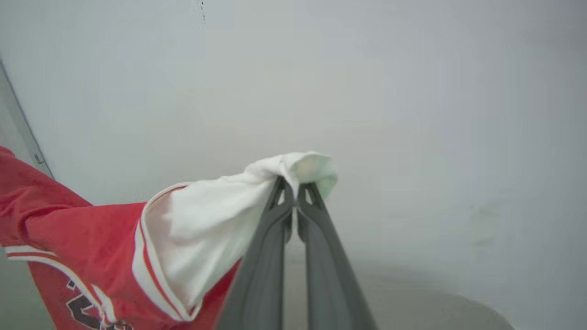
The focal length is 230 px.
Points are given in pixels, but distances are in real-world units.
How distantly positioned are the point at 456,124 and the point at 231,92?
0.489m

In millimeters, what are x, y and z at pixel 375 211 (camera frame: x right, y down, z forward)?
(208, 122, 556)

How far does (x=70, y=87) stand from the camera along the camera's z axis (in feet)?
2.020

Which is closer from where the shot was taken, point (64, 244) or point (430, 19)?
point (64, 244)

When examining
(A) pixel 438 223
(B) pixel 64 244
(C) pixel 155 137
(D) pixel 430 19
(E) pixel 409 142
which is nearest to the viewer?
(B) pixel 64 244

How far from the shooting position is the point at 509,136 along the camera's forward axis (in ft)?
1.414

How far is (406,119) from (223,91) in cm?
41.2

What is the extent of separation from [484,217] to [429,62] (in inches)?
14.89

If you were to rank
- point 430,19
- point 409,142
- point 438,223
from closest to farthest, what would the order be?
point 430,19
point 409,142
point 438,223

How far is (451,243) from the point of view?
1.784 ft

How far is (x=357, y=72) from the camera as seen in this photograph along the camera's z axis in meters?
0.452

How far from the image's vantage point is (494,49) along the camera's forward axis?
1.271 ft

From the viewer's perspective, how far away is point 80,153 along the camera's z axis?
2.327 ft

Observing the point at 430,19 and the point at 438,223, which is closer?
the point at 430,19

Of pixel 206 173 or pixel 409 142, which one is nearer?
pixel 409 142

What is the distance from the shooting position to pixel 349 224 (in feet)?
1.929

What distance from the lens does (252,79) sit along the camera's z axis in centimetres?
50.1

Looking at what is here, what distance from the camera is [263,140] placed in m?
0.547

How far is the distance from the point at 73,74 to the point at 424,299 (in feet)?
3.336

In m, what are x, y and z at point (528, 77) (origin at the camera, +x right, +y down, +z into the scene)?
(0.437, -0.157, 0.389)

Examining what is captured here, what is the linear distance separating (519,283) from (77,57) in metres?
1.318

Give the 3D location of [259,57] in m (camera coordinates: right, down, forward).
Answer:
(-0.072, -0.226, 0.481)

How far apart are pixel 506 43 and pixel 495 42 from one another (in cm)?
2.0
